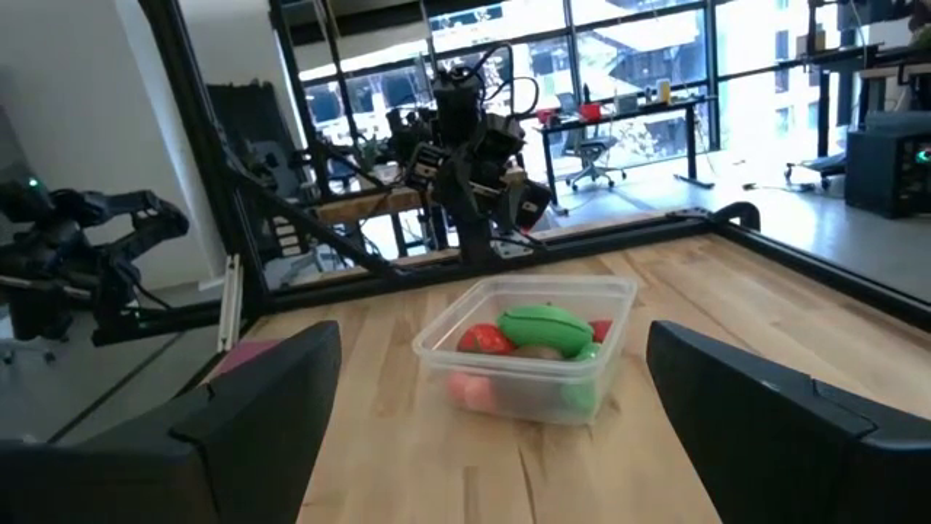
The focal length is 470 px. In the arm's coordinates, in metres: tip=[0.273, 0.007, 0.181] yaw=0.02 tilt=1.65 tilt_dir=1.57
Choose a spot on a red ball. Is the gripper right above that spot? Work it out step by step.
Red ball: at (483, 339)
Going straight down, the gripper lands: below the picture
Offset right in the picture ≈ -0.018 m
Offset up in the picture ≈ 0.304 m
Picture right, in the arm's axes = (cos(yaw), sin(yaw)) = (cos(0.02), sin(0.02)) = (1.000, 0.020)
Picture up, in the arm's axes = (-sin(yaw), cos(yaw)) = (-0.020, 1.000)
Move = offset right × picture right + offset up × picture up = -0.018 × (1.000, 0.020) + 0.304 × (-0.020, 1.000) = (-0.024, 0.304) m
Target = tip + move = (0.273, 0.007) + (-0.024, 0.304) = (0.249, 0.311) m
Length of the move = √((-0.024)² + 0.304²) = 0.305 m
Lined up (within 0.02 m)? 0.305 ≥ 0.02, so no
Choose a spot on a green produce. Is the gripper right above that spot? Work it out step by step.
Green produce: at (534, 325)
Going straight down, the gripper lands: below the picture
Offset right in the picture ≈ 0.030 m
Offset up in the picture ≈ 0.299 m
Picture right, in the arm's axes = (cos(yaw), sin(yaw)) = (cos(0.02), sin(0.02)) = (1.000, 0.020)
Picture up, in the arm's axes = (-sin(yaw), cos(yaw)) = (-0.020, 1.000)
Move = offset right × picture right + offset up × picture up = 0.030 × (1.000, 0.020) + 0.299 × (-0.020, 1.000) = (0.024, 0.300) m
Target = tip + move = (0.273, 0.007) + (0.024, 0.300) = (0.297, 0.307) m
Length of the move = √(0.024² + 0.300²) = 0.301 m
Lined up (within 0.02 m)? 0.301 ≥ 0.02, so no
